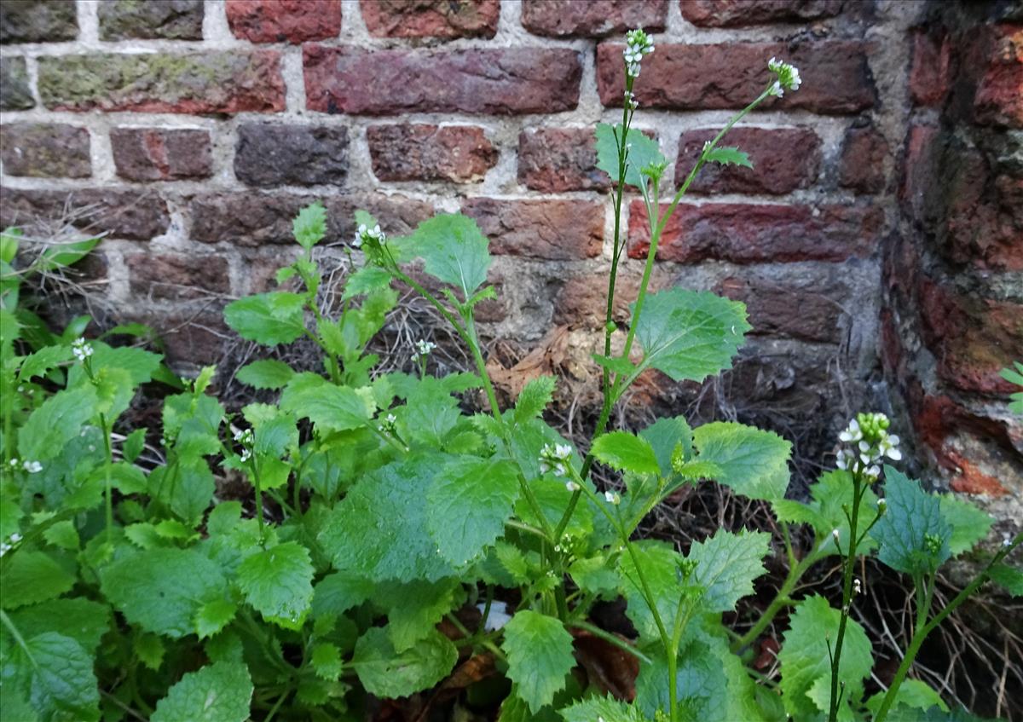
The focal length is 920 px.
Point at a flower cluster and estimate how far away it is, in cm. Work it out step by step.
Location: (868, 444)
Endpoints: (847, 469), (887, 418)
Apparent span = √((887 - 847)² + (469 - 418)²) = 65 px
Physical span ≈ 2.8 cm
Distance = focal length · physical span / apparent span = 920 · 2.8 / 65 = 39.6 cm
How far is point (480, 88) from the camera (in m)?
0.76
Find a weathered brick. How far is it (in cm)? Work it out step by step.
Location: (440, 80)
Endpoints: (305, 80), (577, 80)
Apparent span = 577 - 305 = 272 px
Physical span ≈ 22.6 cm
Distance = focal length · physical span / apparent span = 920 · 22.6 / 272 = 76.4 cm
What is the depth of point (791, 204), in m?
0.75
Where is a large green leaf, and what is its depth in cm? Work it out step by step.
Location: (690, 332)
Endpoints: (636, 334), (748, 329)
Apparent span = √((748 - 636)² + (334 - 329)²) = 112 px
Physical span ≈ 6.6 cm
Distance = focal length · physical span / apparent span = 920 · 6.6 / 112 = 54.2 cm
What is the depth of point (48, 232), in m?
0.86
